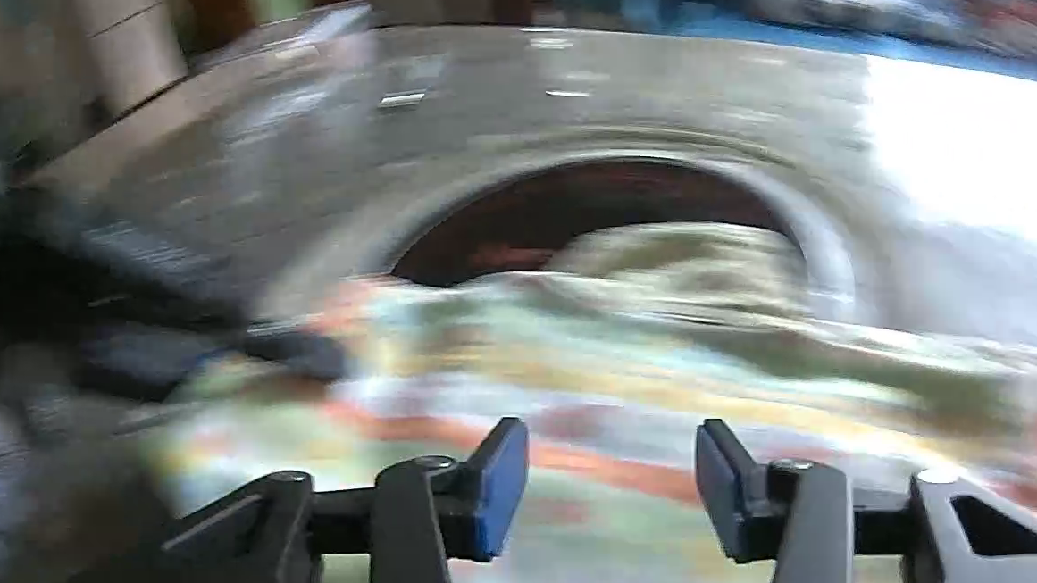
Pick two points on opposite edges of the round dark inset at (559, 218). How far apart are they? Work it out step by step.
Real size ≈ 19.0 cm
Edge pixels: (421, 234), (760, 195)
Size in pixels = sqrt((760 - 421)^2 + (234 - 195)^2) = 341 px
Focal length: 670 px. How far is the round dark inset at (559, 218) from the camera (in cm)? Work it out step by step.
Depth = focal length * real size / size in pixels = 670 * 19.0 / 341 = 37.3 cm
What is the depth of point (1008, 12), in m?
1.352
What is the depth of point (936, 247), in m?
0.291
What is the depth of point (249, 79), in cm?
52.9
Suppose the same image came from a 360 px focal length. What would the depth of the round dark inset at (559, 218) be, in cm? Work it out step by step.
Depth = focal length * real size / size in pixels = 360 * 19.0 / 341 = 20.1 cm
